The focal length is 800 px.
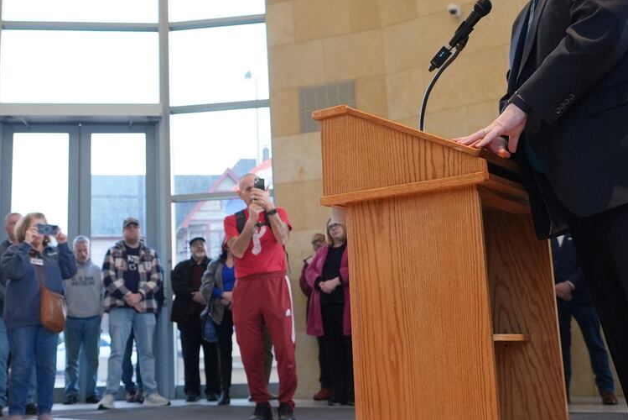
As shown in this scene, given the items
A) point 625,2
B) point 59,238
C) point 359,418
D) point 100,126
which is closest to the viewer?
point 625,2

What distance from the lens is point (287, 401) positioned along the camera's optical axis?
5.01 metres

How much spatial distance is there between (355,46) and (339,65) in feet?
0.82

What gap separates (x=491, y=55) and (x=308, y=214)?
2.33 meters

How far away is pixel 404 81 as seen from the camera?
803 cm

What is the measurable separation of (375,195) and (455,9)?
6165mm

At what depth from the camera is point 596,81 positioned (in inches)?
73.1

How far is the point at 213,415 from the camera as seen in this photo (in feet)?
19.8

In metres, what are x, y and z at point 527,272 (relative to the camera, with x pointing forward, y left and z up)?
(2.36, -0.59, -0.17)

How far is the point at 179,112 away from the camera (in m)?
8.79

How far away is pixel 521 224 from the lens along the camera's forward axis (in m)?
2.40

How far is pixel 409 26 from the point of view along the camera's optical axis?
8.10 metres

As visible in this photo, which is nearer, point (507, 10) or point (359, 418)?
point (359, 418)

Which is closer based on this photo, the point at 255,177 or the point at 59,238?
the point at 255,177

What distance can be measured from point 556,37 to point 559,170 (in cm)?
33

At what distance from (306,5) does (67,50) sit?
107 inches

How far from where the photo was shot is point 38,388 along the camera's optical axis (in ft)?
17.7

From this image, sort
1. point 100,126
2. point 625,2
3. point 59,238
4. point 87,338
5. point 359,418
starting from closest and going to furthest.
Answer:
point 625,2 → point 359,418 → point 59,238 → point 87,338 → point 100,126

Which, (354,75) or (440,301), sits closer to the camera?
(440,301)

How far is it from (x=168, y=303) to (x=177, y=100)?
225 cm

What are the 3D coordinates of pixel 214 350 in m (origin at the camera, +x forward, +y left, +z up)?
(7.87, 0.99, -1.37)

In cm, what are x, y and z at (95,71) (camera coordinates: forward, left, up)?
(872, 246, 155)

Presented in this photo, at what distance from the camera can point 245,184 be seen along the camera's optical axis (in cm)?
479
